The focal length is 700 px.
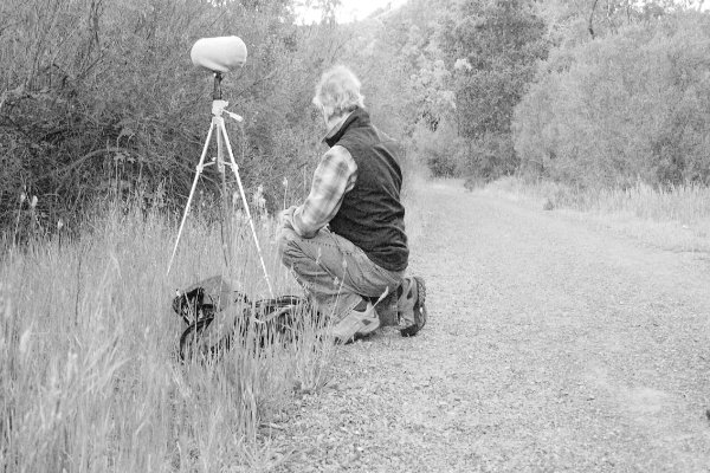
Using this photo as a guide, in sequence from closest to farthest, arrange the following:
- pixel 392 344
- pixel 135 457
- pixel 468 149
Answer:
1. pixel 135 457
2. pixel 392 344
3. pixel 468 149

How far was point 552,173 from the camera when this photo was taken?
21172mm

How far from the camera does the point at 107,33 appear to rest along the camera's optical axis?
20.9 ft

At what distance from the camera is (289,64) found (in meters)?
9.05

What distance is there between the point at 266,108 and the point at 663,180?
10.4 meters

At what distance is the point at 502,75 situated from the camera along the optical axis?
1113 inches

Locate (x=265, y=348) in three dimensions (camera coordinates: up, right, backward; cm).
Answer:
(-55, -44, -343)

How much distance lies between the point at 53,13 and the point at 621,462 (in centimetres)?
536

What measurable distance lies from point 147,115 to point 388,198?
3.11 m

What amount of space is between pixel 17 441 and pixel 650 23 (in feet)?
59.1

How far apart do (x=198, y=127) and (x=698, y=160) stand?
11579 mm

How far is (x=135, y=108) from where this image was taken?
6.54 m

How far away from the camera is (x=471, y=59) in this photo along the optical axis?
30172mm

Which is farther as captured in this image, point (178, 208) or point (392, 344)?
point (178, 208)

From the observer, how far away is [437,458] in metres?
3.04

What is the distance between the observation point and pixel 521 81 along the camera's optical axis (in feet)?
92.9

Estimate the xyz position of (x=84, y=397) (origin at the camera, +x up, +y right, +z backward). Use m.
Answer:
(-0.51, -0.86, -2.23)

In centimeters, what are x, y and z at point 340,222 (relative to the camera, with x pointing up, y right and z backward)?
(10, -10, -491)

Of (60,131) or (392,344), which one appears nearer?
(392,344)

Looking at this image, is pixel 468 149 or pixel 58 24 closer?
pixel 58 24

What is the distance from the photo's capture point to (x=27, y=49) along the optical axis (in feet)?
18.1

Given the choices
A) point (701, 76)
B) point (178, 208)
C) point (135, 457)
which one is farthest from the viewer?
point (701, 76)

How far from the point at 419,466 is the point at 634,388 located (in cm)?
160
